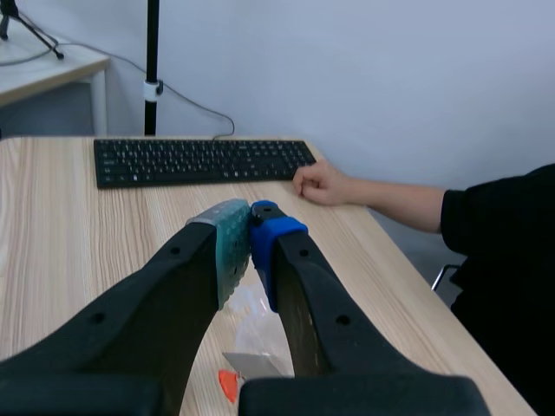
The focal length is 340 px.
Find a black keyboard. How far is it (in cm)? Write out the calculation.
Pixel: (199, 159)
Endpoints: (96, 164), (313, 156)
Span in pixels = sqrt((313 - 96)**2 + (164 - 156)**2) = 217 px
Actual span ~ 40.7 cm
Depth = focal length * actual span / span in pixels = 340 * 40.7 / 217 = 63.8 cm
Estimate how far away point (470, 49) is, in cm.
62.3
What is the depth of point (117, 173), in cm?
53.0
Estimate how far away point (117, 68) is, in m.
0.86
